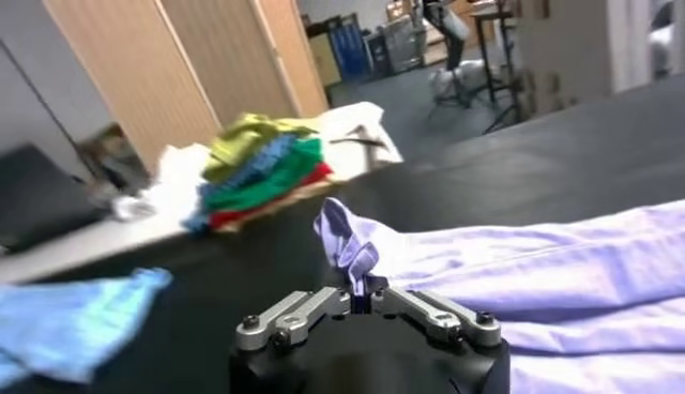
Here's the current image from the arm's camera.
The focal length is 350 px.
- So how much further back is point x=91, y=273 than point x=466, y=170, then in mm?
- 181 mm
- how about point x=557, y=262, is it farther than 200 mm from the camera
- Yes
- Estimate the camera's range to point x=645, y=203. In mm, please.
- 299 mm
